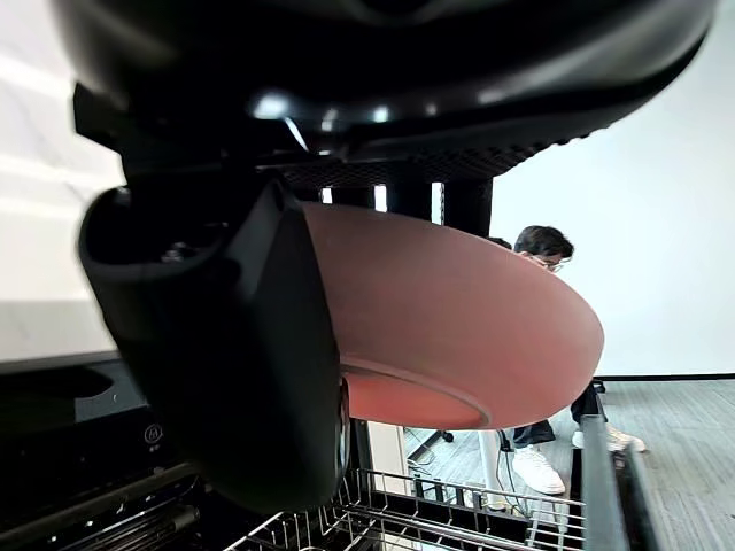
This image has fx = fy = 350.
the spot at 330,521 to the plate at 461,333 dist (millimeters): 544
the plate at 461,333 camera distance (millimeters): 77
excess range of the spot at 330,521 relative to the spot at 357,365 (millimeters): 421
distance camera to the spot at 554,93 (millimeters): 45
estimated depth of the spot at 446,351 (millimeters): 77
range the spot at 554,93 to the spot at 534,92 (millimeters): 3
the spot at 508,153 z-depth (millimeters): 59
